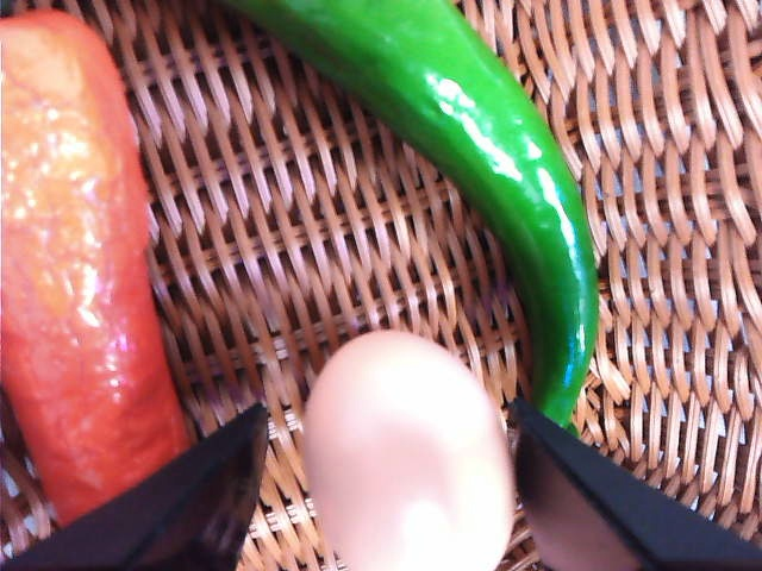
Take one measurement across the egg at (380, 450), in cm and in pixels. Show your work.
True size ≈ 4.1 cm
Edges: (304, 450), (507, 450)
Apparent size = 507 - 304 = 203 px
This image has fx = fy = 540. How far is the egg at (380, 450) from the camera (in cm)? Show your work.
Distance from the camera = focal length * true size / apparent size = 540 * 4.1 / 203 = 10.9 cm
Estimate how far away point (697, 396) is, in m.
0.140
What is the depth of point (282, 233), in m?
0.131
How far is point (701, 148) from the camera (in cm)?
11.8
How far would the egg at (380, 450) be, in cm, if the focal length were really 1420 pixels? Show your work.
Distance from the camera = focal length * true size / apparent size = 1420 * 4.1 / 203 = 28.7 cm
